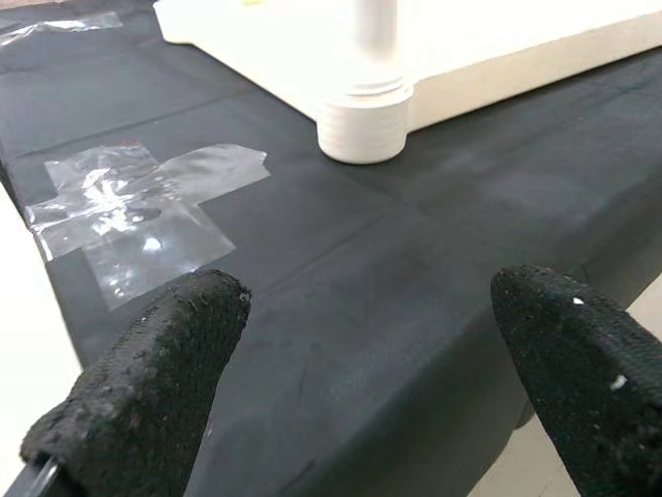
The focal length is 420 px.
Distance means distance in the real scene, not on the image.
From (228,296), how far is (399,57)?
220mm

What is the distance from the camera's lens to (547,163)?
26.3cm

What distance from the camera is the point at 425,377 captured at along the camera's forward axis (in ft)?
0.51

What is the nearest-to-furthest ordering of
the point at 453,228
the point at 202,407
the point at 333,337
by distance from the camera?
the point at 202,407
the point at 333,337
the point at 453,228

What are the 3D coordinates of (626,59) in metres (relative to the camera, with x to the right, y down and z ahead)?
(0.284, -0.187, 0.400)

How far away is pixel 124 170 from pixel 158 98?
0.13 m

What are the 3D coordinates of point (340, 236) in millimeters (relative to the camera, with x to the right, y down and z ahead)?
(4, -8, 216)

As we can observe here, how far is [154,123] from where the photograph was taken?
330 millimetres

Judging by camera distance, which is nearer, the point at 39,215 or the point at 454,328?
the point at 454,328

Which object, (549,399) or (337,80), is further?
(337,80)

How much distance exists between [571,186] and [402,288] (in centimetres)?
13.3

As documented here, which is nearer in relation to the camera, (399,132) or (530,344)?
(530,344)

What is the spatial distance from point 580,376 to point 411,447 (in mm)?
101

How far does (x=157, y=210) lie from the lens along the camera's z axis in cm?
23.7

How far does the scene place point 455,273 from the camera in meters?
0.19

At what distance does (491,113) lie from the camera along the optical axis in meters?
0.32

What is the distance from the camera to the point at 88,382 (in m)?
0.06

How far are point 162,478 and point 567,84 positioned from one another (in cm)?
41.8

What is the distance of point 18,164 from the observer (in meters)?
0.28

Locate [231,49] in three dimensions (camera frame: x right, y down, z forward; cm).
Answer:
(-9.8, -19.4, 39.5)

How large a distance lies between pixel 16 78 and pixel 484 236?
0.49m

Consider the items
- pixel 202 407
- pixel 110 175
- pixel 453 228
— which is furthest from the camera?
pixel 110 175

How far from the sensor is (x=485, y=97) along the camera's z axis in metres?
0.31
